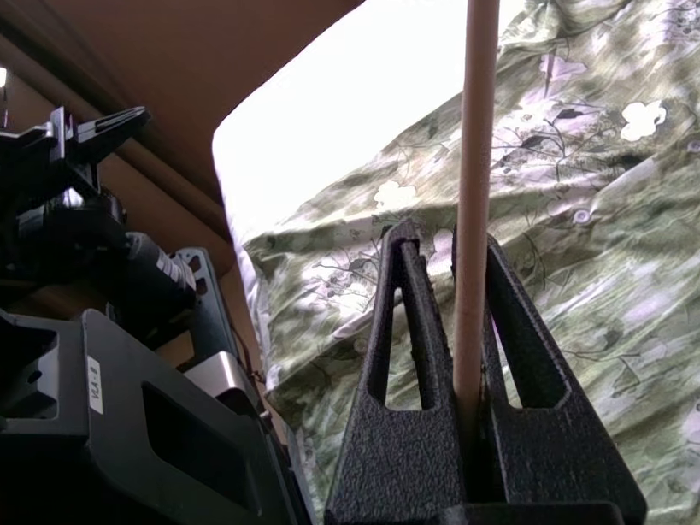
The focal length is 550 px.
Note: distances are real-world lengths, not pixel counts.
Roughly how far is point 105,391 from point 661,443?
0.33 m

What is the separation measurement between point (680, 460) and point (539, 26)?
1.556 ft

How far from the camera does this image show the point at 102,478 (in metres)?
0.29

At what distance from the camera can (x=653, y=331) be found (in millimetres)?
349

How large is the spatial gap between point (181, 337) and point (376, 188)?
0.30 m

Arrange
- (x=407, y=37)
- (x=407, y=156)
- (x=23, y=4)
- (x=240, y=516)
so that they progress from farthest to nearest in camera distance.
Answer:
(x=23, y=4) → (x=407, y=37) → (x=407, y=156) → (x=240, y=516)

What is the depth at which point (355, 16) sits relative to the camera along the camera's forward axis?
31.62 inches

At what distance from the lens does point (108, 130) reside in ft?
1.90

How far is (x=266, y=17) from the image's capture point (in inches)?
57.25

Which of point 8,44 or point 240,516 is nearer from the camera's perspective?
point 240,516

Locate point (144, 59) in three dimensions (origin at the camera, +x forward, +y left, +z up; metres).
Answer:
(1.427, 0.511, 0.511)

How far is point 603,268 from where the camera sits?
1.322 feet

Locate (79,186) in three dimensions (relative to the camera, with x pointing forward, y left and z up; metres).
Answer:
(0.575, 0.269, 0.076)

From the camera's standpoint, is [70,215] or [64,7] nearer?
[70,215]

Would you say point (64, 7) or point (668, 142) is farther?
point (64, 7)

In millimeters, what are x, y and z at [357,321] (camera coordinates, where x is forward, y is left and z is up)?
(470, -8, -50)

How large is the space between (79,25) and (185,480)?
131.6 centimetres

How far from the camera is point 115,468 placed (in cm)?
30.3

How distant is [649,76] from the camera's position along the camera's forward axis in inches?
18.82

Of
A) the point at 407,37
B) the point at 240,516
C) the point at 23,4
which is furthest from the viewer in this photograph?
the point at 23,4

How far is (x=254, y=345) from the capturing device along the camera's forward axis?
0.69m

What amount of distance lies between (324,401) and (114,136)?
0.35 m

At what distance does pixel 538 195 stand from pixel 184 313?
1.482 ft
